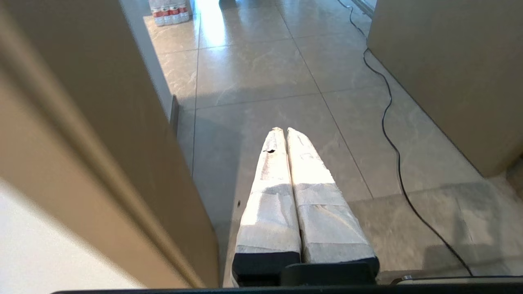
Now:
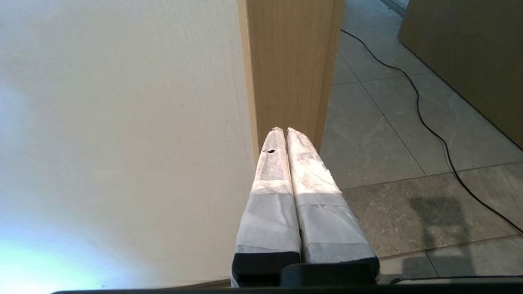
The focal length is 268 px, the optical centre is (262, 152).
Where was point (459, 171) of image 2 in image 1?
[409, 194]
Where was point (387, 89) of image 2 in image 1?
[347, 101]
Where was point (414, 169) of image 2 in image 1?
[362, 191]
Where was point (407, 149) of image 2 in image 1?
[358, 168]
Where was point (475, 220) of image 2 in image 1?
[417, 250]
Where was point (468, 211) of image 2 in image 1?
[411, 240]
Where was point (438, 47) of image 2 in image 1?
[401, 56]
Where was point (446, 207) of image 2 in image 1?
[389, 235]
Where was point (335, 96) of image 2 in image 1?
[292, 109]
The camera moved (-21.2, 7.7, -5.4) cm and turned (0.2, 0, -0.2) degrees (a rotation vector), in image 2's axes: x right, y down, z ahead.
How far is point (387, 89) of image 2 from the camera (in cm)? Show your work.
Same point in image 1: (347, 101)
Lens distortion: small
Without the rotation = (347, 101) rotated by (-0.2, 0, 0.2) degrees = (347, 102)
Shift in x = 347 - 387 = -40 px
Pixels from centre = 347 - 262 = 85 px
Depth = (focal length * move right - pixels from centre * move ahead) / shift = (268 * (-21.2) - 85 * (-5.4)) / (-40) = (-5681.6 - (-459)) / (-40) = -5222.6 / (-40) = 130.6 cm
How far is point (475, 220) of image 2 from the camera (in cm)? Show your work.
Same point in image 1: (417, 250)
Lens distortion: small
Without the rotation = (417, 250) rotated by (-0.2, 0, 0.2) degrees = (417, 252)
Shift in x = 417 - 475 = -58 px
Pixels from centre = 417 - 262 = 155 px
Depth = (focal length * move right - pixels from centre * move ahead) / shift = (268 * (-21.2) - 155 * (-5.4)) / (-58) = (-5681.6 - (-837)) / (-58) = -4844.6 / (-58) = 83.5 cm
